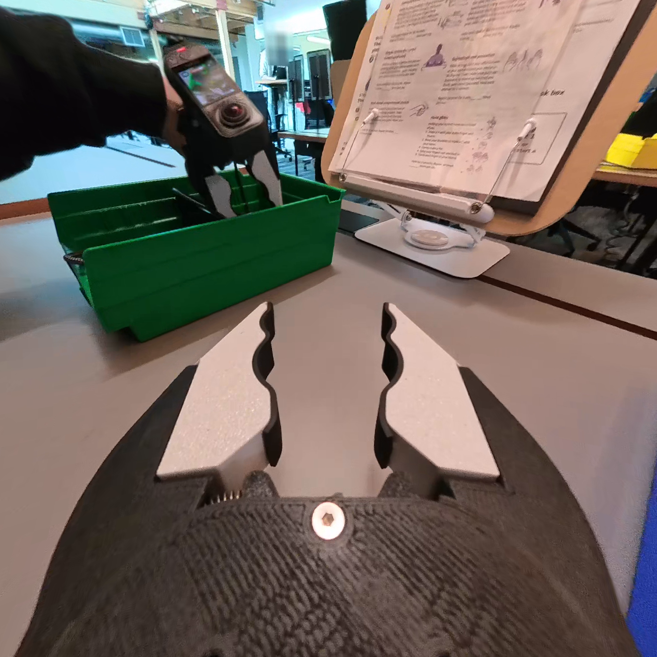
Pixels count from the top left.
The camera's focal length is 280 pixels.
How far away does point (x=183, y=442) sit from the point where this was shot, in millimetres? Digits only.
67
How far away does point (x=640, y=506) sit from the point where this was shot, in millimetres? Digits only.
169
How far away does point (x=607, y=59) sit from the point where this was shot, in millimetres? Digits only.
243
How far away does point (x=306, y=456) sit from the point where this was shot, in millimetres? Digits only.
190
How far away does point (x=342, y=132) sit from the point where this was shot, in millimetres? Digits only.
410
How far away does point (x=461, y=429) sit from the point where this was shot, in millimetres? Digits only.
70
